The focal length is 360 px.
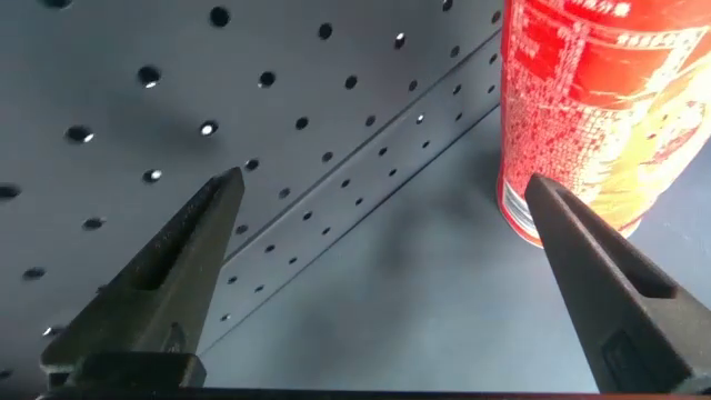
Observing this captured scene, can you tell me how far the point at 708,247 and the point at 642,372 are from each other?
13.7 cm

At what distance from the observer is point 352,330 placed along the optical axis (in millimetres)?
194

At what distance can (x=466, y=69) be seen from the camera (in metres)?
0.175

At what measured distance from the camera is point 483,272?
187 millimetres

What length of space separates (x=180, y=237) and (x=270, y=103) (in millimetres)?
55

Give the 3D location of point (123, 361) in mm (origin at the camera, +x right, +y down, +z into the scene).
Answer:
(-41, 28, 64)

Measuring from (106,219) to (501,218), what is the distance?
0.585 feet

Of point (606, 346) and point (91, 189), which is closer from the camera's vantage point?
point (606, 346)

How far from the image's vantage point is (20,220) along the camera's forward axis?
0.333 ft

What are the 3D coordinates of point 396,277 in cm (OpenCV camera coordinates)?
(2.2, 4.0, 19.9)

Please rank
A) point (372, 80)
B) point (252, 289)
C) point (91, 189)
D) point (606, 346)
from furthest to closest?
point (252, 289) → point (372, 80) → point (91, 189) → point (606, 346)

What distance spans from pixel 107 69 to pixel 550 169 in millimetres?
143

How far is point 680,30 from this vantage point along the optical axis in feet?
0.251

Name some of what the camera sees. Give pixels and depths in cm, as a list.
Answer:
- can (588, 111): 10.6 cm

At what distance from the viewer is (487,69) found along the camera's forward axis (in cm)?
18.6

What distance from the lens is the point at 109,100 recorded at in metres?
0.094

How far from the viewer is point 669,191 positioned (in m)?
0.177

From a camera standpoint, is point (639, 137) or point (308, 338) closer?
point (639, 137)
